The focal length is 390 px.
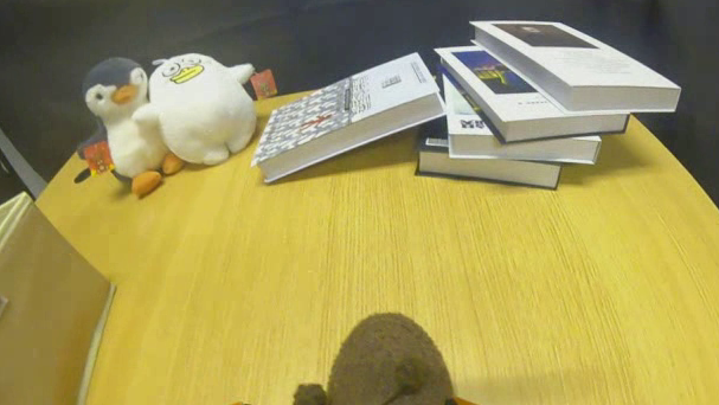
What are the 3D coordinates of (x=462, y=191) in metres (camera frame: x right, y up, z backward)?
(0.115, 0.017, -0.425)

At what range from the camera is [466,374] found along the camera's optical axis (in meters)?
0.267

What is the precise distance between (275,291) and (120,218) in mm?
335

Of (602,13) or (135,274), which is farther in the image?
(602,13)

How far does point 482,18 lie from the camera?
2.372ft

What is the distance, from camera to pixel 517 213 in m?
0.385

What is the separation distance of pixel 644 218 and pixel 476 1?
2.029 ft

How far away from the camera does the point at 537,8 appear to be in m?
0.693

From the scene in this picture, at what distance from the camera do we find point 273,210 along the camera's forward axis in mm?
456

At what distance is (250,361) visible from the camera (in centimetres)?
30.7

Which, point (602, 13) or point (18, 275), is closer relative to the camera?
point (18, 275)

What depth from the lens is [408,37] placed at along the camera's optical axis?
76.4 cm

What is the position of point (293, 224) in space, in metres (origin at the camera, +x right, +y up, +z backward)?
(-0.074, -0.027, -0.432)

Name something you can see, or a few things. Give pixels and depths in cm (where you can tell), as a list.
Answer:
- wooden table [585, 291]: 30.2 cm
- storage box [17, 338]

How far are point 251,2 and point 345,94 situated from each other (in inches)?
16.37

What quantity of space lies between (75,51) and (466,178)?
95.2 centimetres

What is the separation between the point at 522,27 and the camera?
509 millimetres

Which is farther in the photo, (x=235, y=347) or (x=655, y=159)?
(x=655, y=159)
